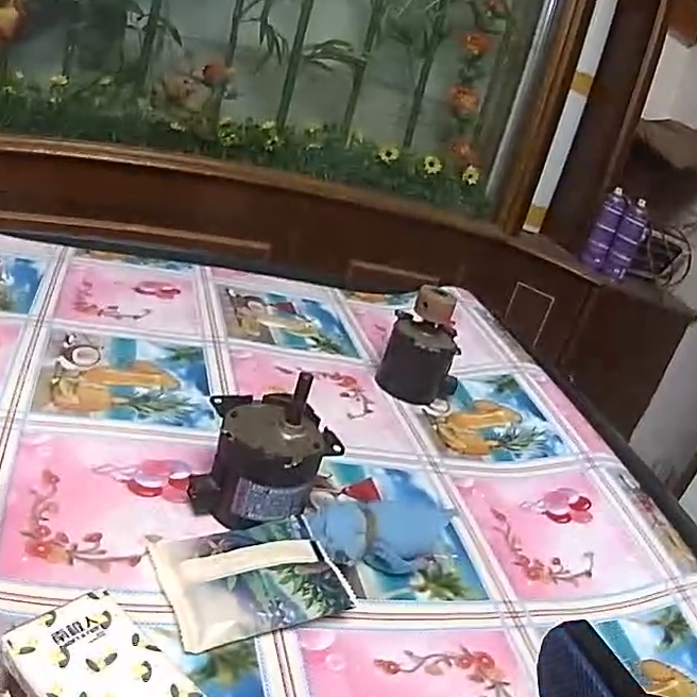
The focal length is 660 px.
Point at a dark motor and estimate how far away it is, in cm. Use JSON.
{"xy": [272, 445], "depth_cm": 33.3}
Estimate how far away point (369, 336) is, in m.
0.634
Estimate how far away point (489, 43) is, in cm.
123.3
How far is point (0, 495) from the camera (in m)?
0.333
